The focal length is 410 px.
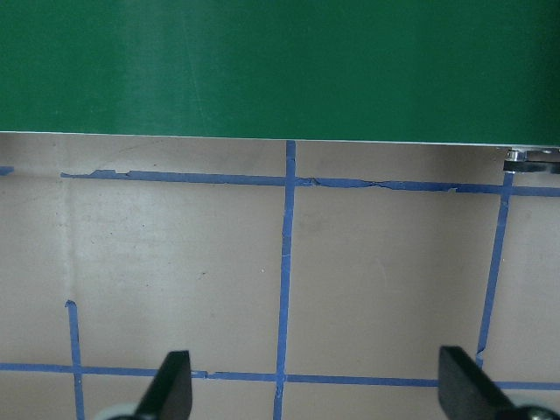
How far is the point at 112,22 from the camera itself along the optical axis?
1.130 ft

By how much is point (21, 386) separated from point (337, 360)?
38.8cm

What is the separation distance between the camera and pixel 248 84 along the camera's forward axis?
0.352 metres

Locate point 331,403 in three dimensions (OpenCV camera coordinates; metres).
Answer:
(0.062, 0.237, 0.501)

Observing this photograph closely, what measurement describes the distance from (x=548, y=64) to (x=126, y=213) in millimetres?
434

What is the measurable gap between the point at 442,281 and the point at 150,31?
0.397 m

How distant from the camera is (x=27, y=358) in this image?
0.486 metres

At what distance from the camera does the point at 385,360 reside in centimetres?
48.8

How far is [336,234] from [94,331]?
307 mm

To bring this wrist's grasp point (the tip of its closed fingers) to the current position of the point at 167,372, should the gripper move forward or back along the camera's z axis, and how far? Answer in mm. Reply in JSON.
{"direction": "back", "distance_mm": 32}

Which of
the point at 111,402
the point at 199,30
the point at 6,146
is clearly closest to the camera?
the point at 199,30

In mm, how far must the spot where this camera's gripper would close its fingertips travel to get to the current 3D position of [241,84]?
259

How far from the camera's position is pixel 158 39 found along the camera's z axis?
0.347m

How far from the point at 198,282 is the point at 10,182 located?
0.761ft

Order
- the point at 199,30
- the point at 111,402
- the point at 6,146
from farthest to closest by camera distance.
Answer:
the point at 111,402 → the point at 6,146 → the point at 199,30

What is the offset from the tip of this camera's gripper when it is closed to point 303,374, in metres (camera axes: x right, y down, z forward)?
(0.015, 0.140, 0.332)

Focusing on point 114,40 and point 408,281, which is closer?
point 114,40

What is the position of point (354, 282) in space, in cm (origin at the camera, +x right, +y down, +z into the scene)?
(8.5, 8.1, 46.7)

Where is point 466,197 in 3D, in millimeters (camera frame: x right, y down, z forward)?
(204, -16, 446)

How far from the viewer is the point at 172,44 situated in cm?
34.7

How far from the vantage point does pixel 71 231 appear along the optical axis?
45.4 centimetres

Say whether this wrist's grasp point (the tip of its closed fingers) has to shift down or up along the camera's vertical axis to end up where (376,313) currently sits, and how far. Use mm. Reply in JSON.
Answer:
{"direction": "down", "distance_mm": 62}

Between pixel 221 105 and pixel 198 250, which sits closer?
pixel 221 105

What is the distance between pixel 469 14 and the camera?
13.48 inches

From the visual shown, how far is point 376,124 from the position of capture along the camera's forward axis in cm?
35.7

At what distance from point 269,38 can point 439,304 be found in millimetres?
346
